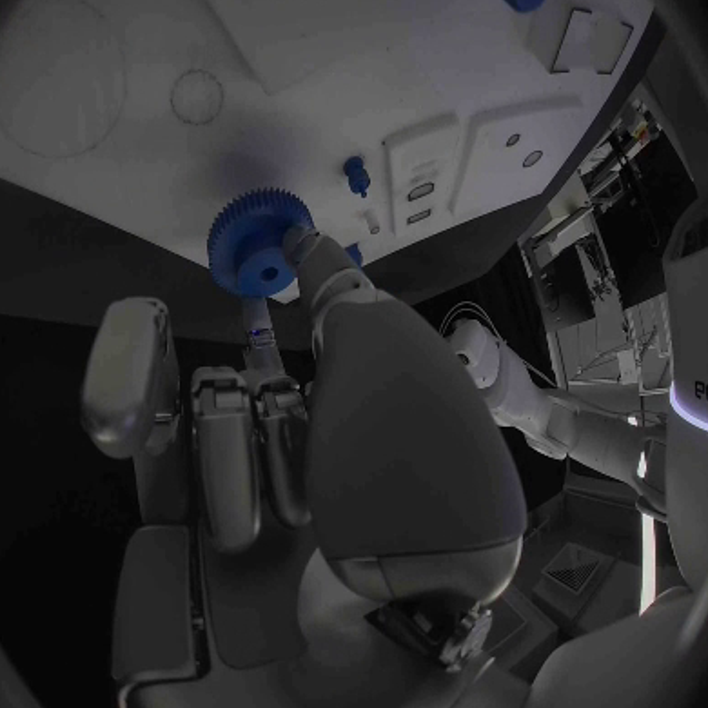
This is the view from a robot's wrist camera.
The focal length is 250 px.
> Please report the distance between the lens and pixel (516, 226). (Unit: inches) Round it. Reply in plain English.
Roughly 14 in.
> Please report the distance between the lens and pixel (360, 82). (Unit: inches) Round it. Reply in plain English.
Roughly 4 in.
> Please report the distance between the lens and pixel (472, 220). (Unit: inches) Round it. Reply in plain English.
Roughly 11 in.
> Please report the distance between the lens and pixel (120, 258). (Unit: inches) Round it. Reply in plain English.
Roughly 5 in.
